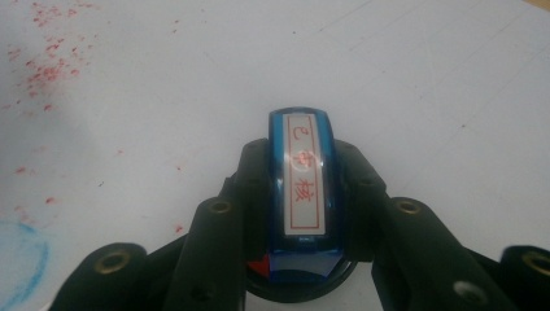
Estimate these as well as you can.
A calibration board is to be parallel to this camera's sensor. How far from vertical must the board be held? 59 degrees.
